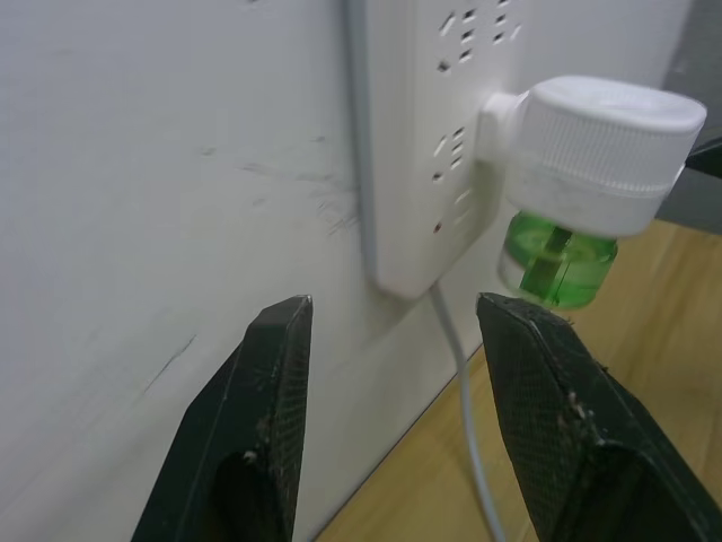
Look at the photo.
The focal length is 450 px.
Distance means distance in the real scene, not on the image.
**Compute the norm of the vector from pixel (x=249, y=191) to pixel (x=454, y=224). Roughly is fine. Reply in plain English.**
The segment joining pixel (x=249, y=191) and pixel (x=454, y=224) has a length of 10 centimetres.

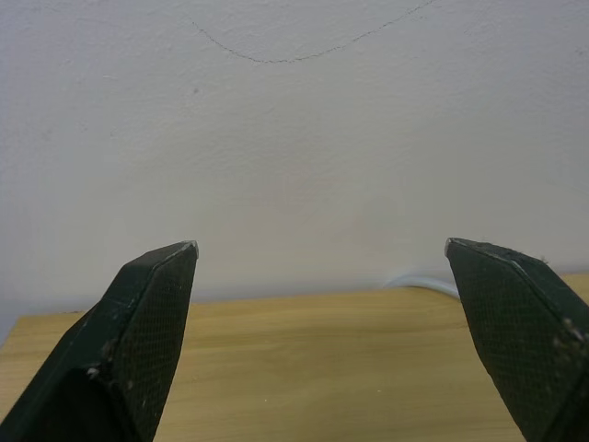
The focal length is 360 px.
**Compute the norm of the vector from pixel (x=507, y=160) to pixel (x=50, y=178). Roughly is fine. Reply in plain English.**
The segment joining pixel (x=507, y=160) and pixel (x=50, y=178) has a length of 31 centimetres.

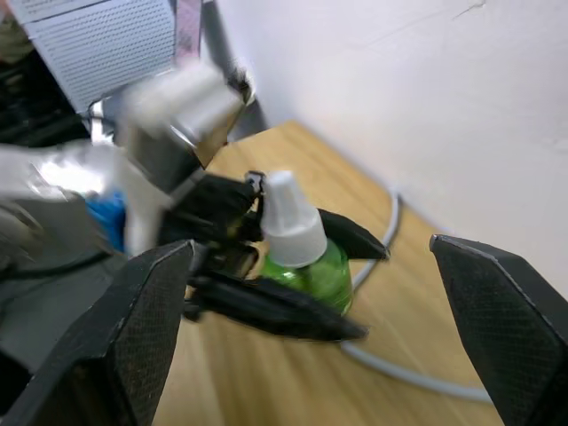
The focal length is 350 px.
**Compute the norm of the vector from pixel (x=424, y=295) to pixel (x=334, y=231). Roughly is fine. Reply in plain English.**
The segment joining pixel (x=424, y=295) and pixel (x=334, y=231) has a length of 14 centimetres.

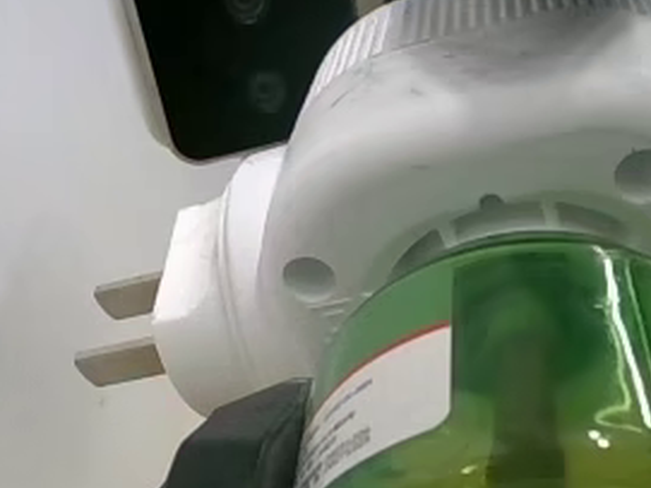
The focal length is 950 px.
**Compute the norm of the vector from pixel (x=217, y=376) to pixel (x=265, y=239). Roughly is fine. Reply in plain English.**
The segment joining pixel (x=217, y=376) and pixel (x=265, y=239) has a length of 4 centimetres.

